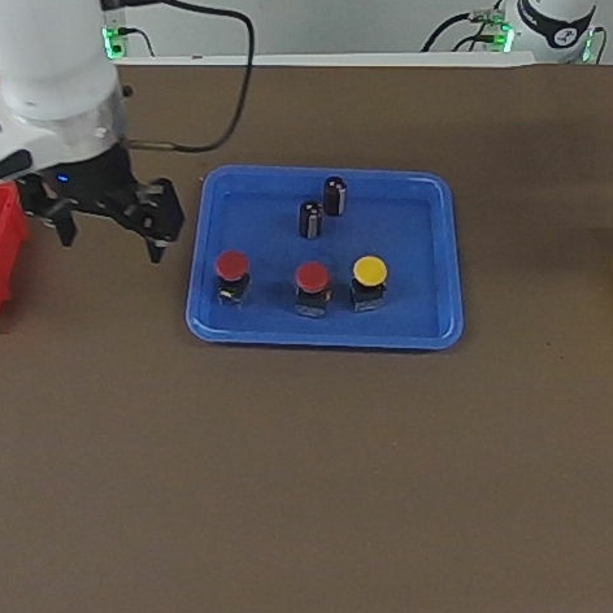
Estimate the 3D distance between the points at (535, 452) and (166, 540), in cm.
41.6
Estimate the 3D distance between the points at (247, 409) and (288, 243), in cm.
23.3
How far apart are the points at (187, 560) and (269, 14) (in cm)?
141.7
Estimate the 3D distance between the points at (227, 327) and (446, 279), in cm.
27.8
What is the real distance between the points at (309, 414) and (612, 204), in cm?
51.3
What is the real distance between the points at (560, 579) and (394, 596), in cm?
17.2
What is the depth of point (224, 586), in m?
0.807
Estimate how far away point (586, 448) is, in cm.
89.8
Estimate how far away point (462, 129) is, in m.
1.175
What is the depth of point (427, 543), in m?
0.839
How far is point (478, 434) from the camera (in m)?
0.906
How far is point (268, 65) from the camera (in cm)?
124.5
